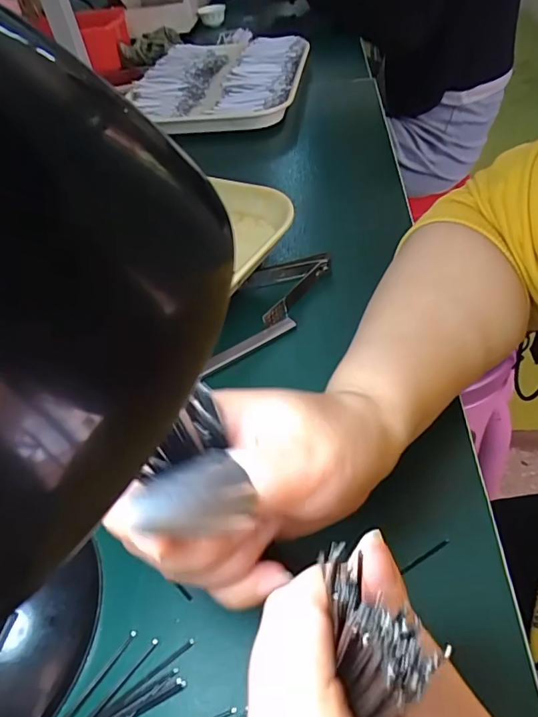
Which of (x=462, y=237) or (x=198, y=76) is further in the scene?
(x=198, y=76)

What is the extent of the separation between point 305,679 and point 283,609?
0.021 meters

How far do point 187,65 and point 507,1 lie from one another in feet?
1.928

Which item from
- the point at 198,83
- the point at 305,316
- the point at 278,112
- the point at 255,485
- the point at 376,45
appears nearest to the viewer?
the point at 255,485

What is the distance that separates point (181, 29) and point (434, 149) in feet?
1.780

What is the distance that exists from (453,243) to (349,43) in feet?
2.354

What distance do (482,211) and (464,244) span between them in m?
0.034

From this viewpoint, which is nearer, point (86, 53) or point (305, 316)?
point (305, 316)

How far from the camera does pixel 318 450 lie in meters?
0.155

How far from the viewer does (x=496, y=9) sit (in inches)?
32.79

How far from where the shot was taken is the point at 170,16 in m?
0.912

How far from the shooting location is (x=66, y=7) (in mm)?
705

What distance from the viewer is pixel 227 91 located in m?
0.587

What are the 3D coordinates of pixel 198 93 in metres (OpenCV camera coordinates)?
(-0.097, -0.366, 0.660)

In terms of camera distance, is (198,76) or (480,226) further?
(198,76)

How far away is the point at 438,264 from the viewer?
0.842 ft

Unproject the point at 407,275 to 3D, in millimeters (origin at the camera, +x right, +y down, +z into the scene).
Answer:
(77, -46, 265)

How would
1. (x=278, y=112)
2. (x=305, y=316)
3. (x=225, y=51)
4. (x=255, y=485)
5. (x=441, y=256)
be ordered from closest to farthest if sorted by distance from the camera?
(x=255, y=485), (x=441, y=256), (x=305, y=316), (x=278, y=112), (x=225, y=51)

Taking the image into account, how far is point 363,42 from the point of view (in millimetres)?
824

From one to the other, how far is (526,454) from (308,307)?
955 mm

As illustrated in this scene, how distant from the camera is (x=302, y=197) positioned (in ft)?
1.478

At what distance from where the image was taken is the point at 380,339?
236mm

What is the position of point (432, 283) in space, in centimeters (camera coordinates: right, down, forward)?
(8.6, -3.9, 25.1)
